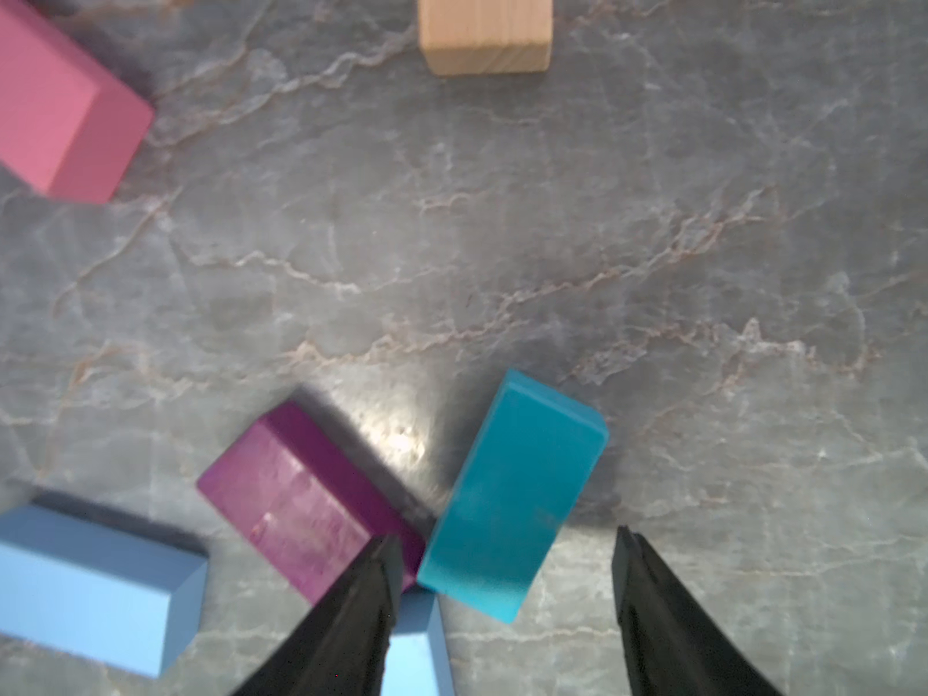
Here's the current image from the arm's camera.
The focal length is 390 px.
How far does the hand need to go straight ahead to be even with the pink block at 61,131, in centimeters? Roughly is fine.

4

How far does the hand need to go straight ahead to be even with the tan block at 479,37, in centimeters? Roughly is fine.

4

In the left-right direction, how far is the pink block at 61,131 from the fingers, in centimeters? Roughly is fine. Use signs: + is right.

-10

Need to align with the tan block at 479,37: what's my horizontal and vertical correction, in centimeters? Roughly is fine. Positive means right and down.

[-1, -10]

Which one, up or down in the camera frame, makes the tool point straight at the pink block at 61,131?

up

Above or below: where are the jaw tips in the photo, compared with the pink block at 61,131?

below

